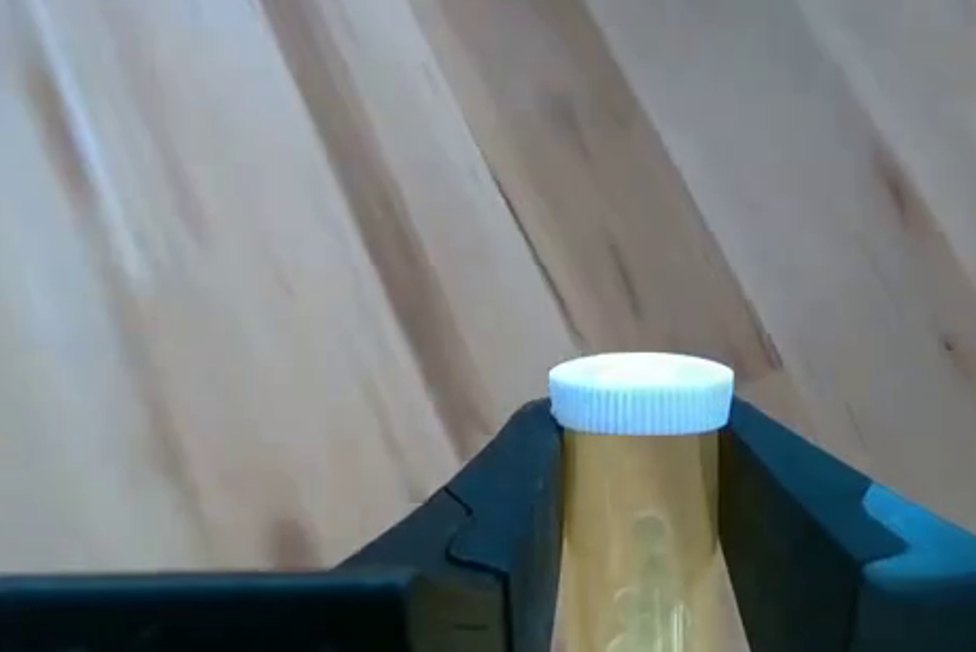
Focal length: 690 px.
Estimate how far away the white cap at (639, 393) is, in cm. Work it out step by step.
Physical span: about 2.6 cm
Edges: (548, 393), (733, 393)
Apparent span = 733 - 548 = 185 px
Depth = focal length * physical span / apparent span = 690 * 2.6 / 185 = 9.7 cm
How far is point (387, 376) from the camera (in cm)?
19.1
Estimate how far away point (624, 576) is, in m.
0.098
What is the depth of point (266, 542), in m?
0.202
